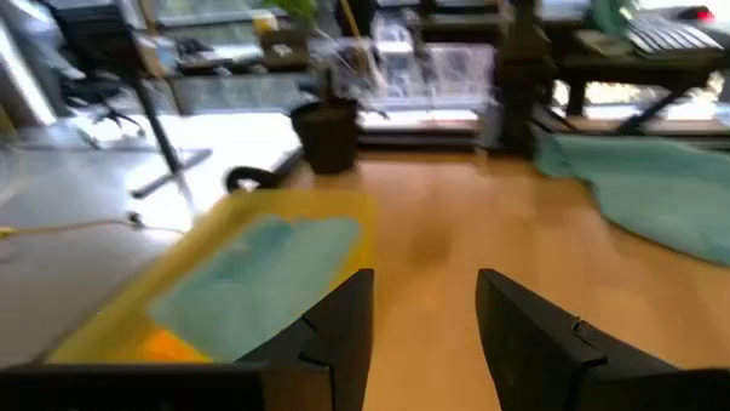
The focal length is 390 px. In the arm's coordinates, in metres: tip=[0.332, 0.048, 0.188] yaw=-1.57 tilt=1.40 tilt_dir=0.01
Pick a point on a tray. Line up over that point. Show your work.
Tray: pixel (103, 327)
Going straight down, the gripper lands: below the image
Offset right in the image ≈ -0.256 m
Offset up in the image ≈ 0.146 m
Image right, in the arm's axes = (cos(yaw), sin(yaw)) = (cos(-1.57), sin(-1.57)) = (0.001, -1.000)
Image up, in the arm's axes = (-sin(yaw), cos(yaw)) = (1.000, 0.001)
Move = offset right × image right + offset up × image up = -0.256 × (0.001, -1.000) + 0.146 × (1.000, 0.001) = (0.146, 0.256) m
Target = tip + move = (0.332, 0.048) + (0.146, 0.256) = (0.478, 0.304) m
Length of the move = √(0.146² + 0.256²) = 0.295 m
Lined up before the move (within 0.02 m)? 0.295 ≥ 0.02, so no
